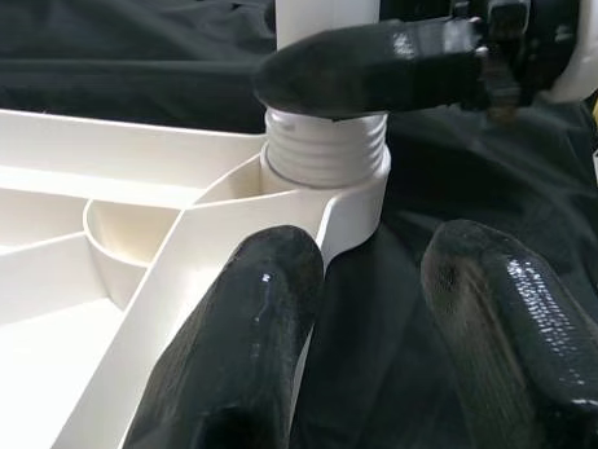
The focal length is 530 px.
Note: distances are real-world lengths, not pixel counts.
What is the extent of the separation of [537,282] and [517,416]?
0.057ft

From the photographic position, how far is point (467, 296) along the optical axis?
0.249 feet

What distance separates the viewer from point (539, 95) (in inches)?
7.08

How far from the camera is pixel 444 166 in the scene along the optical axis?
265 millimetres

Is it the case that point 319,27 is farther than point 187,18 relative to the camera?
No

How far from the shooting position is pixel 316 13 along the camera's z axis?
174mm

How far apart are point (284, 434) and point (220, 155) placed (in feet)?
0.598

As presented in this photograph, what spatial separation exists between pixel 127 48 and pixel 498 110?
0.969 ft

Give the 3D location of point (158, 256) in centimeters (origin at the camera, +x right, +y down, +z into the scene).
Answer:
(-4.7, 1.1, 18.0)

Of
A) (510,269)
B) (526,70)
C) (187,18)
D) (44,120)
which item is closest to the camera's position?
(510,269)

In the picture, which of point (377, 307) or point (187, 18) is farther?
point (187, 18)

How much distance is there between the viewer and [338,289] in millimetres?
215

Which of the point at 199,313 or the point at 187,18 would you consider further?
the point at 187,18

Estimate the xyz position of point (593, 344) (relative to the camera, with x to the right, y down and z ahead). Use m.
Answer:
(0.035, 0.014, 0.060)

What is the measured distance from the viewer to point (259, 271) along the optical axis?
0.249 feet

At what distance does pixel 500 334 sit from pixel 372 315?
14.3 centimetres

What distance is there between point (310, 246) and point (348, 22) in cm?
11.0

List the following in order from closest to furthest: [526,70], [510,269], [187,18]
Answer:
[510,269]
[526,70]
[187,18]

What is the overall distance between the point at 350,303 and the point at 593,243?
0.401 ft

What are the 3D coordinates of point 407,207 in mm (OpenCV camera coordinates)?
(53, -8, 253)

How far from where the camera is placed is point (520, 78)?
169 millimetres

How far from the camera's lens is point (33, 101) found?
303mm

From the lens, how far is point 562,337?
0.060m
